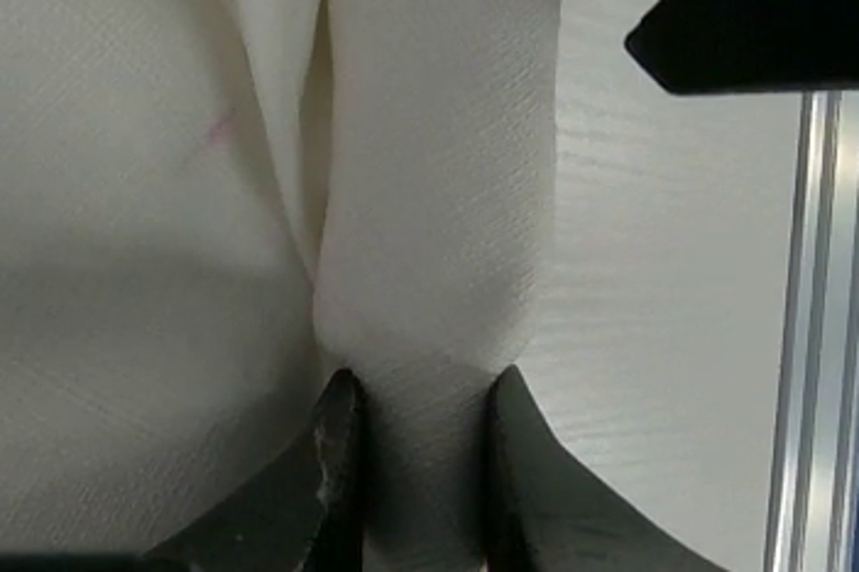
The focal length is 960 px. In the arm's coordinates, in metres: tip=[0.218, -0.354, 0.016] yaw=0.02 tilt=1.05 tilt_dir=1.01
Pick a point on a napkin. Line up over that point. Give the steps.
Napkin: at (422, 169)
Where the gripper would land: (423, 390)
Offset right in the image ≈ -0.008 m
Offset up in the image ≈ 0.033 m
Image right, in the arm's axes = (cos(yaw), sin(yaw)) = (cos(0.02), sin(0.02)) = (1.000, 0.020)
Image up, in the arm's axes = (-sin(yaw), cos(yaw)) = (-0.020, 1.000)
Move = offset right * image right + offset up * image up = -0.008 * (1.000, 0.020) + 0.033 * (-0.020, 1.000) = (-0.009, 0.033) m
Goal = tip + move = (0.218, -0.354) + (-0.009, 0.033) = (0.209, -0.321) m
Length of the move = sqrt((-0.009)^2 + 0.033^2) = 0.034 m
Lined up before the move (within 0.02 m)? 0.034 >= 0.02, so no
